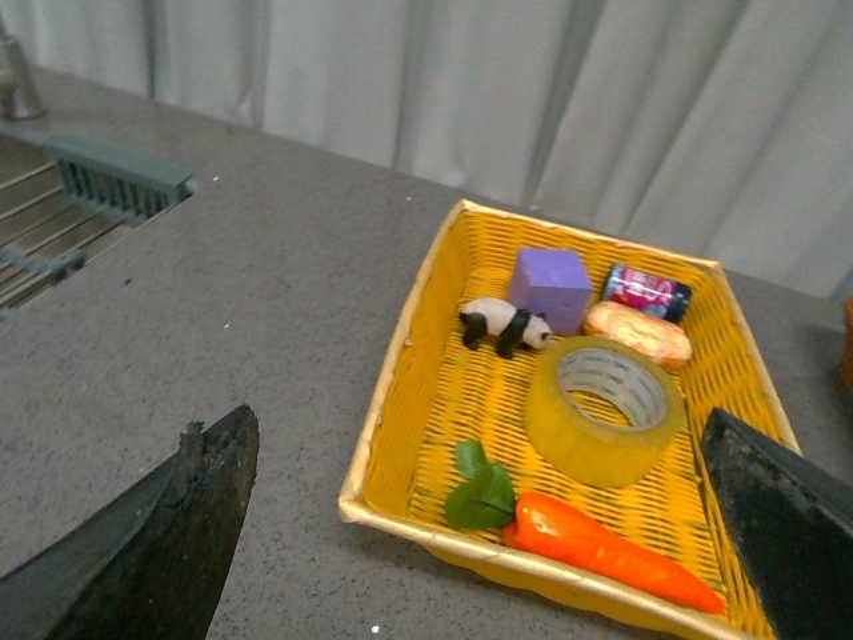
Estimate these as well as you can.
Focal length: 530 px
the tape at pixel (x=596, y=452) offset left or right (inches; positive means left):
-4.3
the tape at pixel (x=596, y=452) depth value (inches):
14.4
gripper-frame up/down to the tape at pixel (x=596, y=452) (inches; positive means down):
7.4
